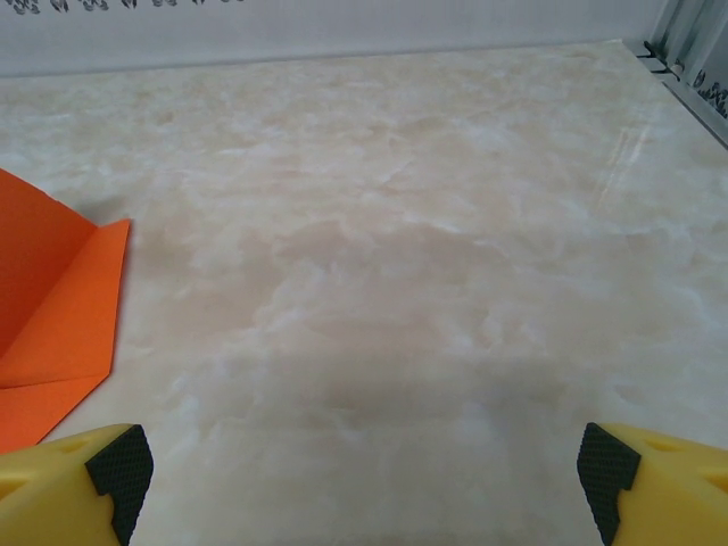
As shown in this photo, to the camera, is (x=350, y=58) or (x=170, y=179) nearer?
(x=170, y=179)

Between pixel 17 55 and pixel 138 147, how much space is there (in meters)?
0.213

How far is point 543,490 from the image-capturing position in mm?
155

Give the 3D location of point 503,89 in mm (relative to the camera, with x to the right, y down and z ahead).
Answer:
(105, -143, 336)

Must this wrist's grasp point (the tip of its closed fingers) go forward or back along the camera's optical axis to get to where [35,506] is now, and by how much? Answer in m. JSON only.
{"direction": "back", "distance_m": 0.029}

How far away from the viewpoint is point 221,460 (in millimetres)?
166

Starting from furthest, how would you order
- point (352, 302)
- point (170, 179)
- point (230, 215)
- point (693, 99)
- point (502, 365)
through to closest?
point (693, 99), point (170, 179), point (230, 215), point (352, 302), point (502, 365)

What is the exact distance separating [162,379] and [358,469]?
9.2 centimetres

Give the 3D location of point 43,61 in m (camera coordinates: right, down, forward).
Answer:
(-0.289, -0.195, 0.400)

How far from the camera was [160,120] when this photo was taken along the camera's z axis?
12.88 inches

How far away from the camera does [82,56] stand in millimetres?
399

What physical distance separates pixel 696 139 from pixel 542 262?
0.535ft

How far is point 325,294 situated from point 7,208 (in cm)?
15.2

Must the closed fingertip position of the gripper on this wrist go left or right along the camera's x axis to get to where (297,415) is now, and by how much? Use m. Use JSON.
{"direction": "left", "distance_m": 0.027}

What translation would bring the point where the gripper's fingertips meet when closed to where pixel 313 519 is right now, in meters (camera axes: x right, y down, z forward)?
(-0.018, 0.047, 0.059)

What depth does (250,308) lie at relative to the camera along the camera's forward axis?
8.33 inches

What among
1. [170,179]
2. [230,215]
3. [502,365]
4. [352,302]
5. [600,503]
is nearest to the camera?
[600,503]

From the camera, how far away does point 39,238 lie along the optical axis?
0.714 feet

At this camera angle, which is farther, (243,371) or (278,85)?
(278,85)

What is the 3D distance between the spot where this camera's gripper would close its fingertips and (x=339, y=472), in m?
0.078

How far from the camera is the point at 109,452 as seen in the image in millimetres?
81

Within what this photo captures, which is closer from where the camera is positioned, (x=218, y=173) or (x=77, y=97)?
(x=218, y=173)

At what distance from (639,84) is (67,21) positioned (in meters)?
0.479

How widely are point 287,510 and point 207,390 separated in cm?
6.0

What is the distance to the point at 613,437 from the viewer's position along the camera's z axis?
0.271 ft

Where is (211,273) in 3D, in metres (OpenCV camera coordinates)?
(-0.078, -0.002, 0.227)

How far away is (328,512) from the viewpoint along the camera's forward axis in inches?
6.04
